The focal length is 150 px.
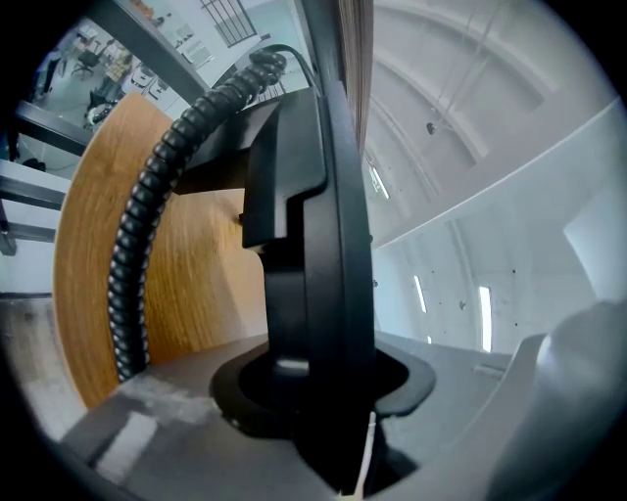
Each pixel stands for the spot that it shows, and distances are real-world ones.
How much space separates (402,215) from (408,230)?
2.220 metres

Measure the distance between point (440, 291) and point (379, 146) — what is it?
4.819 m

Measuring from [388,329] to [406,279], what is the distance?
6.282ft

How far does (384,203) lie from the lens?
477.1cm

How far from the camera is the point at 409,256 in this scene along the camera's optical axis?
14.880 ft

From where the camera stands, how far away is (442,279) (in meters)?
3.336

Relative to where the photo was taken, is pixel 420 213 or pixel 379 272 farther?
pixel 379 272

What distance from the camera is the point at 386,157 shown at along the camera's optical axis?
3.845 metres

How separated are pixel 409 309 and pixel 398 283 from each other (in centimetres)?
109.7

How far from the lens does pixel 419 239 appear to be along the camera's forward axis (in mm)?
3875

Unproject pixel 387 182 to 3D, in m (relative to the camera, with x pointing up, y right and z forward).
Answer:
(2.323, 2.348, 4.322)

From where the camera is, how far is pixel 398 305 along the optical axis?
4.760 meters

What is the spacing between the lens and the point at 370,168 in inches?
176.16

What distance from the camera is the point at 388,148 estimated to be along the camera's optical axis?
11.693 ft

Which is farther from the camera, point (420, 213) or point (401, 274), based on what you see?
point (401, 274)

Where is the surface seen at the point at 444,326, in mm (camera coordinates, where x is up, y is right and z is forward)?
(-2260, 3953, 3442)

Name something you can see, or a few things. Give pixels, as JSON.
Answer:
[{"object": "black plastic telephone handset", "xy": [314, 245]}]
